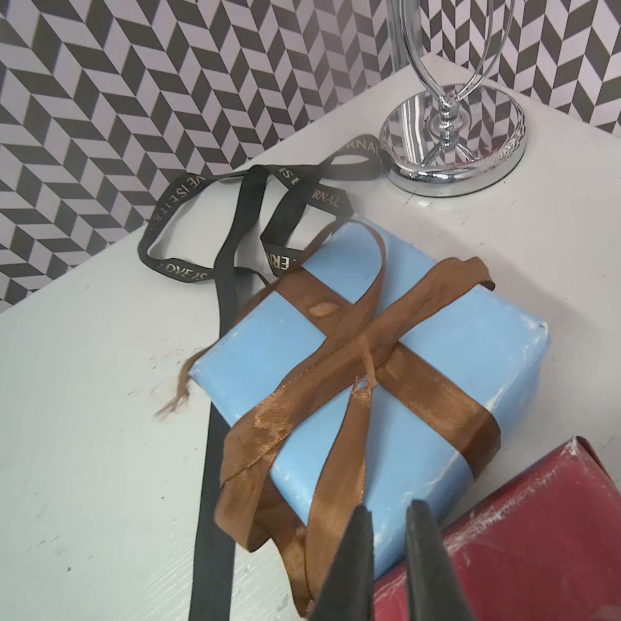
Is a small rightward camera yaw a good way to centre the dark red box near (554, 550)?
yes
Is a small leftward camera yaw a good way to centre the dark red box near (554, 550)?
no
